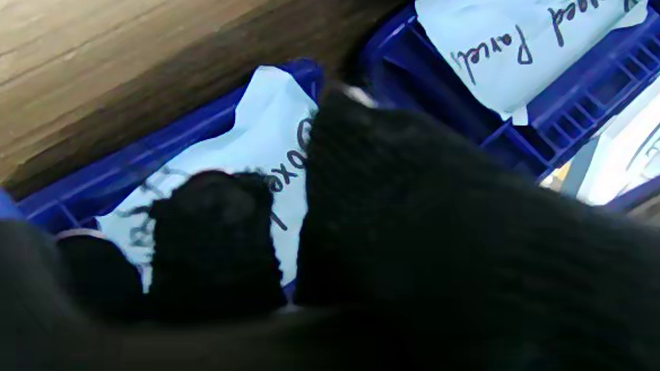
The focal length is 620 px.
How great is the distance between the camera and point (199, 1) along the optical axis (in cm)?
25.9

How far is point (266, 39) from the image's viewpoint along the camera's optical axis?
0.322m

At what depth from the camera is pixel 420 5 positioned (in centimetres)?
38.3

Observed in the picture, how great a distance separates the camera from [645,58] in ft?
1.279

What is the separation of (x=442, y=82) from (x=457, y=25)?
0.039 meters

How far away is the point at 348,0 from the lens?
354 mm

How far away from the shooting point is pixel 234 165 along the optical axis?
0.995 ft

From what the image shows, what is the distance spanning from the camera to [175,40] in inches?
10.53

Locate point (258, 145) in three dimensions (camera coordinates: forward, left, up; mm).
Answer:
(309, 36, 19)

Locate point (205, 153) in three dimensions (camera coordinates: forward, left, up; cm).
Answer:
(30.0, 6.1, 1.5)

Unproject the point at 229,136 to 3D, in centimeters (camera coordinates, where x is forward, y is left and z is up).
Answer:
(30.5, 4.9, 2.4)

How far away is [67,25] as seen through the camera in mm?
217

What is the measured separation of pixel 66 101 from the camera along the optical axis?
0.809 feet
